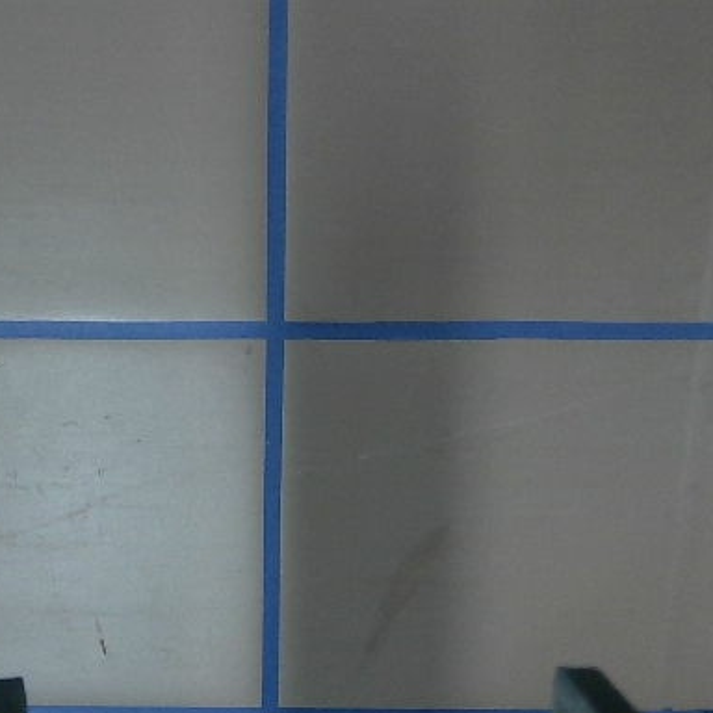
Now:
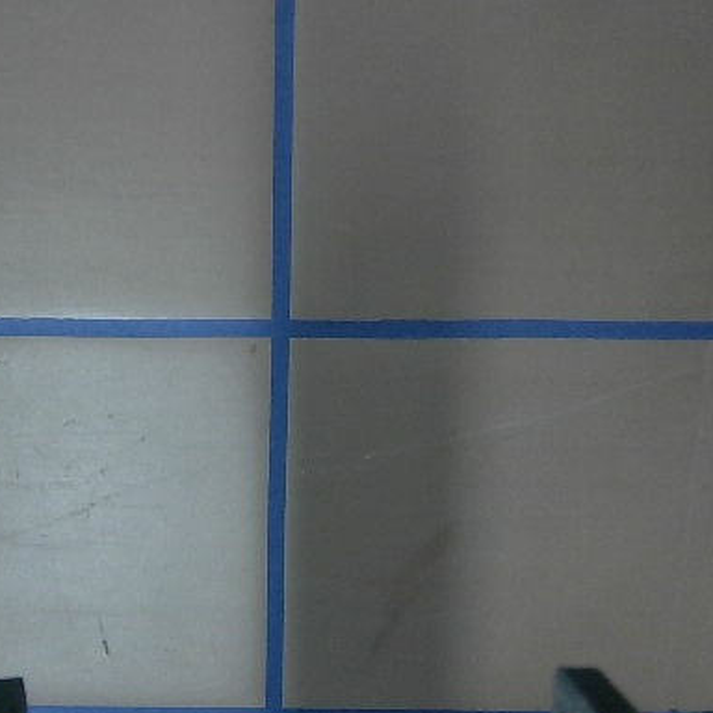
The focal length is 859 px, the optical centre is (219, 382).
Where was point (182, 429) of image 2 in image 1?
[179, 430]
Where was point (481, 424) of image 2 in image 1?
[475, 424]
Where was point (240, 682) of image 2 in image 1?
[237, 681]
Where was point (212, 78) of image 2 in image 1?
[207, 84]
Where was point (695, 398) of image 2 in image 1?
[686, 398]
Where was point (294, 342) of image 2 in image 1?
[288, 344]
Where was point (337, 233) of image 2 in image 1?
[330, 235]
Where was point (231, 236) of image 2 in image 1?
[226, 239]
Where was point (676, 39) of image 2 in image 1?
[664, 44]
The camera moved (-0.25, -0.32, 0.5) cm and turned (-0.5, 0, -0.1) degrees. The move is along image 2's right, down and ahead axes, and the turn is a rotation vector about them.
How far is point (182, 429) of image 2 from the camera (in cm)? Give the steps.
Match in image 1: (179, 430)
Lens distortion: small
Corrected for the turn = (179, 430) rotated by (0.5, 0, 0.1) degrees = (179, 422)
Shift in y = 422 − 429 = -7 px, too small to triangulate
Depth ≈ 48.8 cm
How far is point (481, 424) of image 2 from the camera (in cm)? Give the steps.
Match in image 1: (475, 424)
Lens distortion: small
Corrected for the turn = (475, 424) rotated by (0.5, 0, 0.1) degrees = (475, 417)
Shift in y = 417 − 424 = -7 px, too small to triangulate
Depth ≈ 48.4 cm
